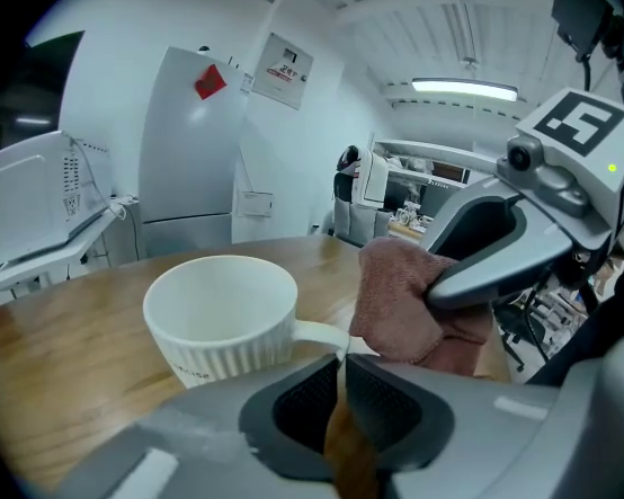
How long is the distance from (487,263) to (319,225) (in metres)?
2.156

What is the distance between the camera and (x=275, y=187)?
5.073 feet

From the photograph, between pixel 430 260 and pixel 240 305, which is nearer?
pixel 430 260

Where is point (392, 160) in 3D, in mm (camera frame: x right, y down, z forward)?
(1131, -1331, 2184)

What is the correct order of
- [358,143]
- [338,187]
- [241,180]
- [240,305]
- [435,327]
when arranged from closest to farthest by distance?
[435,327] → [240,305] → [338,187] → [241,180] → [358,143]

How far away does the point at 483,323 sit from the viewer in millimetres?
81

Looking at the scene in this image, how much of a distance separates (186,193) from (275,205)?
0.886 meters

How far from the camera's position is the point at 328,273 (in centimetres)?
35.2

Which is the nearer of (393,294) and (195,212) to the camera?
(393,294)

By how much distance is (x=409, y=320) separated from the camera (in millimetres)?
84

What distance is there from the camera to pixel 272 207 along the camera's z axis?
159.9 cm

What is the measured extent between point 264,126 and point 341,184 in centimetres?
81.4

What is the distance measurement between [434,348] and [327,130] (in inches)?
83.11

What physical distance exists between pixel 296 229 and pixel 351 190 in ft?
2.872

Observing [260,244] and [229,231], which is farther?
[229,231]

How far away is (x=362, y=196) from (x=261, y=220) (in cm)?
91.3

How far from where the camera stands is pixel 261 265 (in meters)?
0.128

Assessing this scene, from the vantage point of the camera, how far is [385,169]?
1.188m

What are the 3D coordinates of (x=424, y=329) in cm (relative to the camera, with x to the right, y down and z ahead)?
(6.6, 4.7, 8.1)

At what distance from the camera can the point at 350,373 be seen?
0.284ft

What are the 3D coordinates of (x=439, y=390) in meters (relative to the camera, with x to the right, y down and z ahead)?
(0.049, 0.055, 0.042)

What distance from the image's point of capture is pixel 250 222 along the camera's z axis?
149.4 centimetres

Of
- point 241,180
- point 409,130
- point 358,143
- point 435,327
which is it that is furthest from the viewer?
point 409,130
